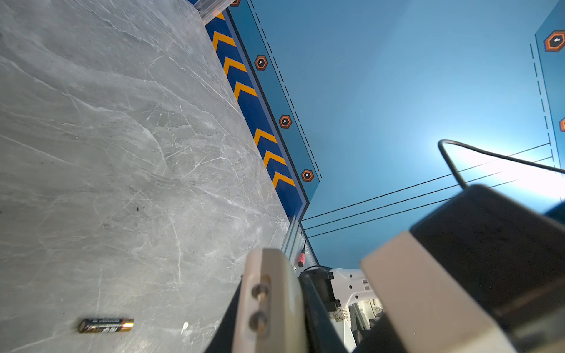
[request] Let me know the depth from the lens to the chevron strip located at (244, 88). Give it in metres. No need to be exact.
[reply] 0.70
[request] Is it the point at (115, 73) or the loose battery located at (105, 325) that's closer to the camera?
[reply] loose battery located at (105, 325)
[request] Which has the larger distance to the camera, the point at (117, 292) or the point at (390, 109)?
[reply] point at (390, 109)
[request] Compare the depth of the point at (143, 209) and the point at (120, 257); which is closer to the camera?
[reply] point at (120, 257)
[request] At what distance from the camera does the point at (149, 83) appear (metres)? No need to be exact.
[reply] 0.34
